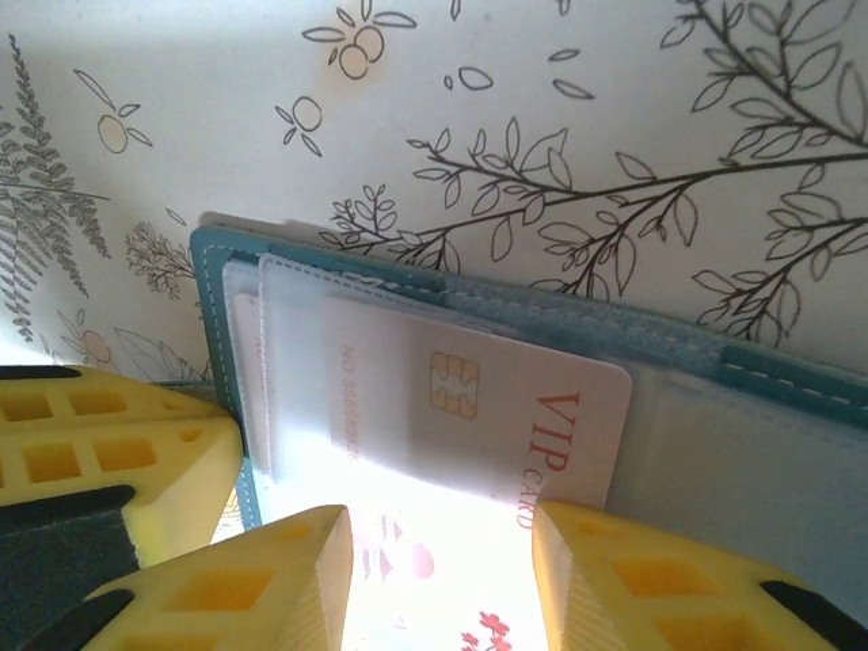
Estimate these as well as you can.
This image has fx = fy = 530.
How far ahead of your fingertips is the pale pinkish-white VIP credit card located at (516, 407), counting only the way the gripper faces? 0.5 cm
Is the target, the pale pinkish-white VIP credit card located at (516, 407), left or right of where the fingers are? right
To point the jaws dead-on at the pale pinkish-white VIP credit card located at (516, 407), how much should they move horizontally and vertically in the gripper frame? right: 1.2 cm, then up: 2.2 cm
